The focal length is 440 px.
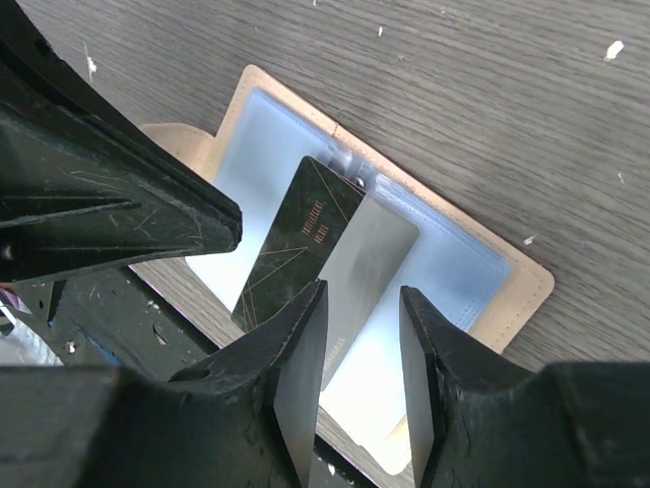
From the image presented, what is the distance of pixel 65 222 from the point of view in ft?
0.507

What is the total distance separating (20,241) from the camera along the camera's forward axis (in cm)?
15.8

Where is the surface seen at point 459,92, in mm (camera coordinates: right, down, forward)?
(47, -53, 149)

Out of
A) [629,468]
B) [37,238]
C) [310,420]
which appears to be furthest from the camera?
[37,238]

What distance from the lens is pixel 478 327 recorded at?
152 millimetres

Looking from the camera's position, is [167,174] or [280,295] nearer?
[167,174]

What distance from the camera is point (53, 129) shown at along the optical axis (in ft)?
0.425

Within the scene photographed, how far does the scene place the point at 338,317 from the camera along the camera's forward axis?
18.0cm

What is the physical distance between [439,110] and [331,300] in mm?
84

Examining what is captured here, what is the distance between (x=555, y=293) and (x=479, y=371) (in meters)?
0.082

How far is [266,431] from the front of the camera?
67mm

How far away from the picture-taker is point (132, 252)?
0.533 ft

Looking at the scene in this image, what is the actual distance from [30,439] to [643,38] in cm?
15.7

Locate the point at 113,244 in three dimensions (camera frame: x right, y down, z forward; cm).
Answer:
(-7.4, 0.0, 16.2)

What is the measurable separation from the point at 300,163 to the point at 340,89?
1.32 inches

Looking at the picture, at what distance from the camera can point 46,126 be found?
12.8 cm

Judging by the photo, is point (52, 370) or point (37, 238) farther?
point (37, 238)

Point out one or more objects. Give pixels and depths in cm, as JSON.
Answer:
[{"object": "grey card", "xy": [367, 249], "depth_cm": 16.9}]
